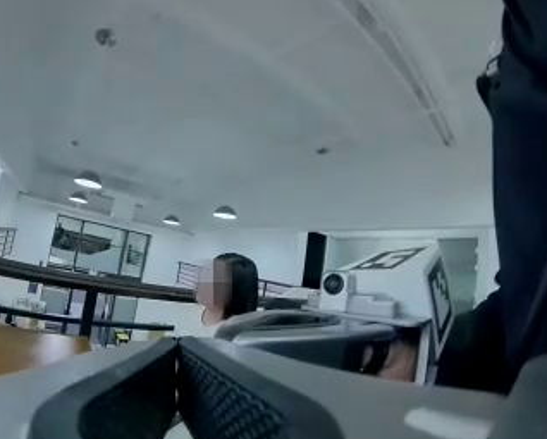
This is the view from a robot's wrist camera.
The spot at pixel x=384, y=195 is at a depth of 17.7ft.
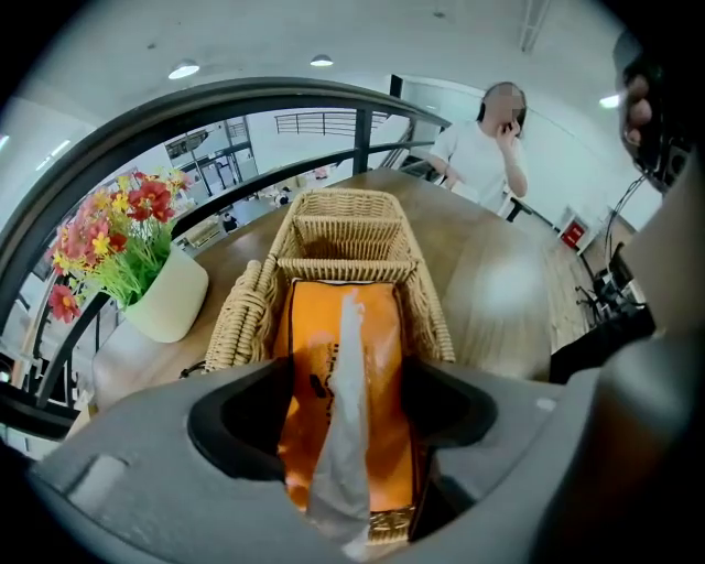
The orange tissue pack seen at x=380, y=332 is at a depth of 0.3ft.
